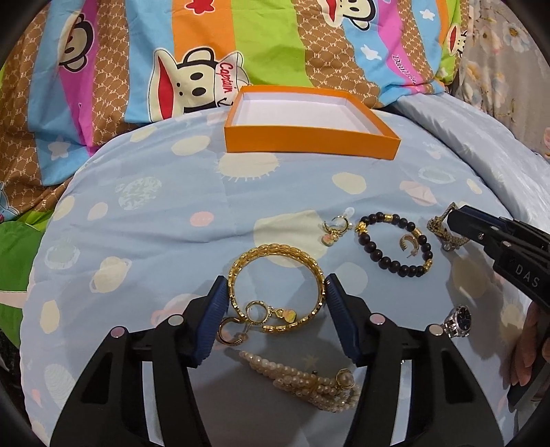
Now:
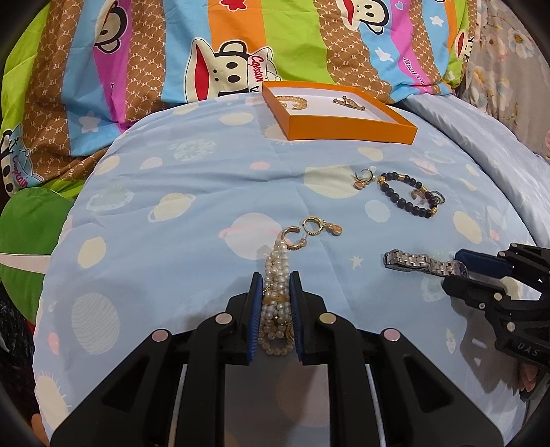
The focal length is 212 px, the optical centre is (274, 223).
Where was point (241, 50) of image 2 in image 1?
[207, 57]
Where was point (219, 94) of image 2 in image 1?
[184, 110]
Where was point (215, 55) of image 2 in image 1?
[178, 66]
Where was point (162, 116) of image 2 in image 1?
[119, 144]
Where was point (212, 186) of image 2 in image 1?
[147, 249]
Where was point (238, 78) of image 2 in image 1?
[203, 90]
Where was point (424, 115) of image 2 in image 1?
[417, 120]
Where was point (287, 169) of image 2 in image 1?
[235, 221]
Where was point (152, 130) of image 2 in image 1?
[105, 164]
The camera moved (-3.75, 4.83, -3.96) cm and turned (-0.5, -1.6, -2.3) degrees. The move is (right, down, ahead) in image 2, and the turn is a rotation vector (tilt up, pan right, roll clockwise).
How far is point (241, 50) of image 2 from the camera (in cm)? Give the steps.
In image 1: (207, 57)
Lens distortion: too large to triangulate
Depth by eye ~ 35.8 cm
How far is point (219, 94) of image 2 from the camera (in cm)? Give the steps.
In image 1: (184, 110)
Lens distortion: too large to triangulate
Depth by eye ~ 38.5 cm
